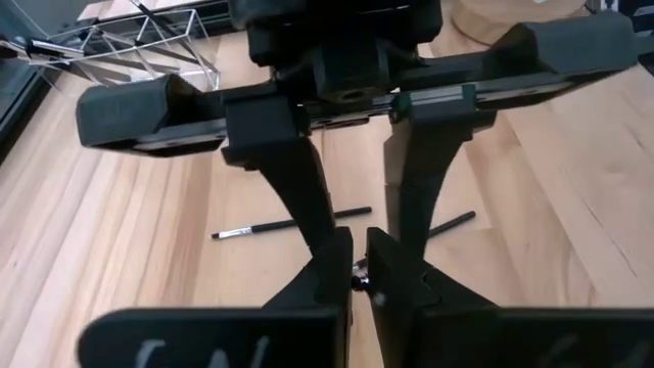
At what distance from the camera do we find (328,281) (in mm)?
69

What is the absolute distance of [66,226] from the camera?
0.324 metres

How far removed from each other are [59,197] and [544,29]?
0.433m

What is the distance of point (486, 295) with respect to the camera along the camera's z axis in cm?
23.2

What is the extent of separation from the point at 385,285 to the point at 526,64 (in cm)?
7.6

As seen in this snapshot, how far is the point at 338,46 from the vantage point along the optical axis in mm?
95

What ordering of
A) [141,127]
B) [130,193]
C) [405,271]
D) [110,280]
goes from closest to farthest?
[405,271]
[141,127]
[110,280]
[130,193]

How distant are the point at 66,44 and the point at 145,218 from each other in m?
0.210

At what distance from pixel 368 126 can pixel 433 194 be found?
0.232 metres

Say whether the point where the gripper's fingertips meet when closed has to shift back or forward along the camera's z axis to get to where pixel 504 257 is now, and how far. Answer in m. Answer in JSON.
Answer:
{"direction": "forward", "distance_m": 0.136}

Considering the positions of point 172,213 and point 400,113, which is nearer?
point 400,113

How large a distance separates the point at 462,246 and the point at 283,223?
5.75 inches

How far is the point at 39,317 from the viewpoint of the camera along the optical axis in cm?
27.4

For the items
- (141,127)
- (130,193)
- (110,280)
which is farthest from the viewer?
(130,193)

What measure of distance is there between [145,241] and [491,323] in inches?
12.77

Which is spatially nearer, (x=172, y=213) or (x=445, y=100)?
(x=445, y=100)

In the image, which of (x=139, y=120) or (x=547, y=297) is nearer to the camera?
(x=139, y=120)

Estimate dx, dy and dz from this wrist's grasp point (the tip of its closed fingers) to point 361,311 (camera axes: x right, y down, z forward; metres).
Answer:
(0.013, 0.071, 0.130)

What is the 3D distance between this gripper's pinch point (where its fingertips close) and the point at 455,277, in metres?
0.163

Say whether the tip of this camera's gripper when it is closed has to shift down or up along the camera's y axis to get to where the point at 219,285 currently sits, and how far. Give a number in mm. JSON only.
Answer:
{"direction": "down", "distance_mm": 61}

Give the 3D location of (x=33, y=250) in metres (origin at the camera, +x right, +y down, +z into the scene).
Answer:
(-0.284, 0.061, 0.313)

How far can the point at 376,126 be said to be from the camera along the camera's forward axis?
336 millimetres

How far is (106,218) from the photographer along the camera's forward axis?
322 mm

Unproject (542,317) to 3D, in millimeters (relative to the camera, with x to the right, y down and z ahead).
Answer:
(23, 14, 35)

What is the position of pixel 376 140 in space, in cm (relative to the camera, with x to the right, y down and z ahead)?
(4.6, -4.6, 32.6)

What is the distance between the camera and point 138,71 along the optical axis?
15.15 inches

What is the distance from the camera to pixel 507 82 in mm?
104
